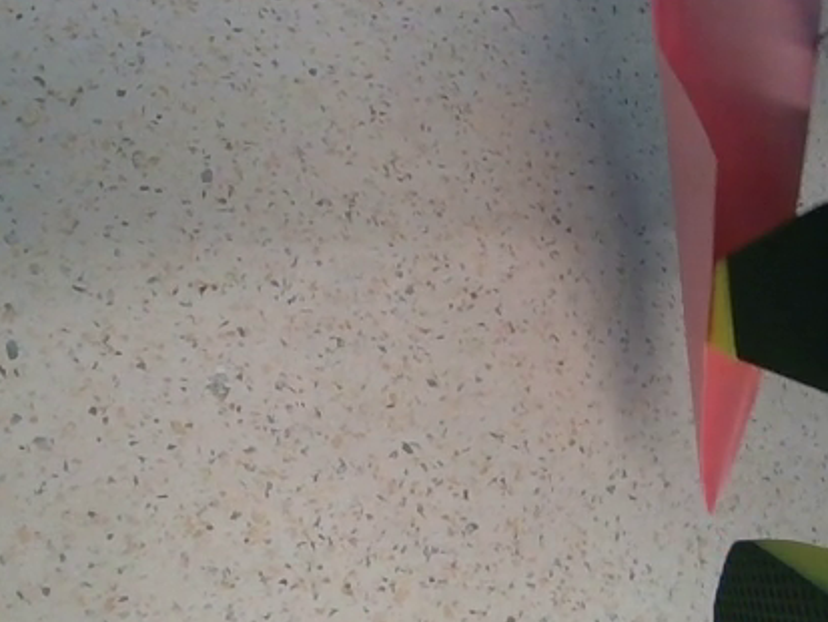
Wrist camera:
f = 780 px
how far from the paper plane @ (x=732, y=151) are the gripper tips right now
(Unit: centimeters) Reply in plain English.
From the fingertips, the distance to the paper plane @ (x=732, y=151) comes to 25 centimeters.
